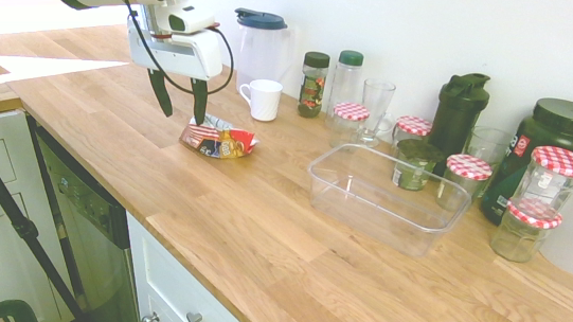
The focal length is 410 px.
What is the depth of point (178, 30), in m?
0.661
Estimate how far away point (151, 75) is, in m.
0.790
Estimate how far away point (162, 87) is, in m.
0.799
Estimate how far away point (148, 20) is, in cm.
67.3
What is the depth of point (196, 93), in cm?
74.6
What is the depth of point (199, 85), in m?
0.735
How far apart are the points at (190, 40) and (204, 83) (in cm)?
9.0
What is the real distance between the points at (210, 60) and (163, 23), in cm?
9.1
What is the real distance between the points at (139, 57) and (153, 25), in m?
0.110
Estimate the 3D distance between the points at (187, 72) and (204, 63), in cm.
5.2
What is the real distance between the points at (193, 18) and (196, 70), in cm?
8.2
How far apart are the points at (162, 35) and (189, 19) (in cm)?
7.3
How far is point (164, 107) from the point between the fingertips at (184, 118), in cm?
4.6
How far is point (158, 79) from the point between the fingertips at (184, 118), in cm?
8.4
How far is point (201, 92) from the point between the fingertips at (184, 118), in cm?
8.5
